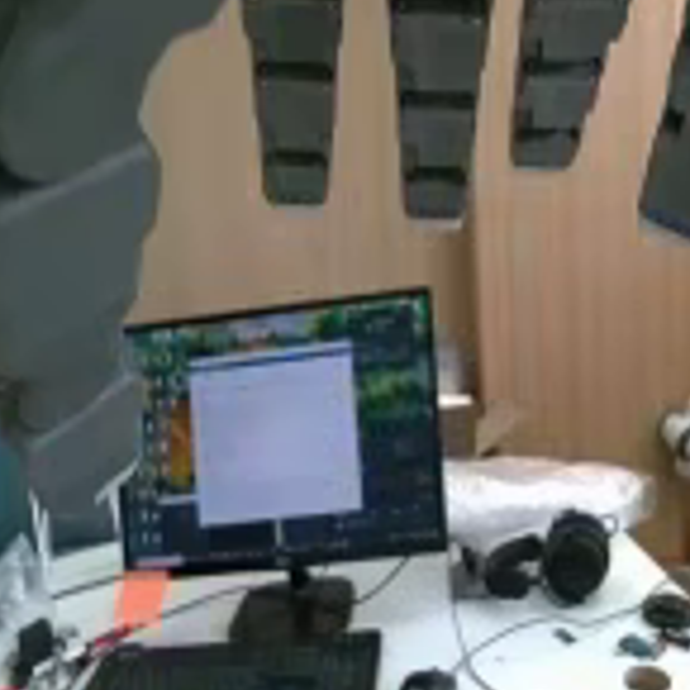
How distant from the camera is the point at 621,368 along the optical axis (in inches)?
101.65

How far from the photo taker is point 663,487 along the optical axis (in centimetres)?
262.0

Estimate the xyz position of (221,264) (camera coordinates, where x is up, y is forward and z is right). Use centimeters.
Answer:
(24.4, 272.9, -49.6)

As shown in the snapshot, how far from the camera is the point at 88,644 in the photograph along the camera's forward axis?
3.661 feet

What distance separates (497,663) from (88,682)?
61.1 cm

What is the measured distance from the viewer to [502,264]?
253.3 cm

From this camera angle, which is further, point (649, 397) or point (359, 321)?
point (649, 397)

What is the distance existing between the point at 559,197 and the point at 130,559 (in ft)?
6.483

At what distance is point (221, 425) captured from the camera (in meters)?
1.093

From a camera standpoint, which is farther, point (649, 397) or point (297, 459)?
point (649, 397)

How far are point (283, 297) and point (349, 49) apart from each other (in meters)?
0.792

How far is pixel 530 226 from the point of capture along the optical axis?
8.273 ft

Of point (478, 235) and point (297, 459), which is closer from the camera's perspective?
point (297, 459)

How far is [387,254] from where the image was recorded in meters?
2.718

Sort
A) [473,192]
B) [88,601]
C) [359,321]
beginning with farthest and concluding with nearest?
[473,192] > [88,601] > [359,321]

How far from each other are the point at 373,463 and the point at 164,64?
6.685ft

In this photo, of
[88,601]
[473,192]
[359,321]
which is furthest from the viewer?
[473,192]

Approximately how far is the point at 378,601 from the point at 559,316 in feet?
5.603

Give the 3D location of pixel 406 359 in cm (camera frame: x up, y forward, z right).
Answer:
(-1.8, 104.6, 10.1)

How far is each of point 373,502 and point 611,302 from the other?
6.102ft

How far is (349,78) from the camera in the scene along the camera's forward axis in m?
2.671

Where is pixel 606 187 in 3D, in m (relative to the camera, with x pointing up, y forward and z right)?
(0.471, 2.531, 1.039)

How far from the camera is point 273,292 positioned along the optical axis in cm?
273.5
